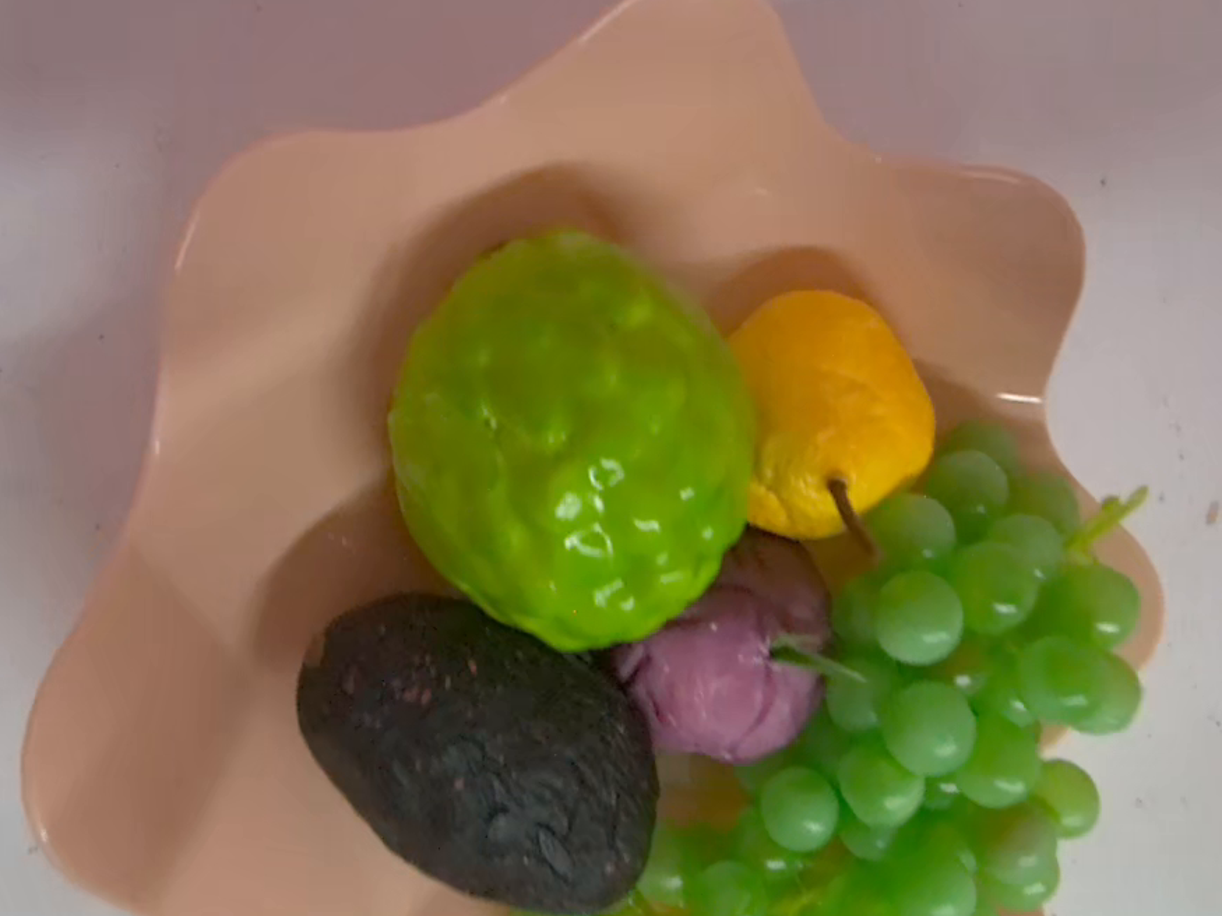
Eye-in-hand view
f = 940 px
If the photo were rotated 180 degrees, would the bumpy green ball at (574, 416) be to the left or right of the yellow lemon-like fruit at (844, 404)?
Right.
Would the test x < width / 2 evaluate to true for the yellow lemon-like fruit at (844, 404)?
No.
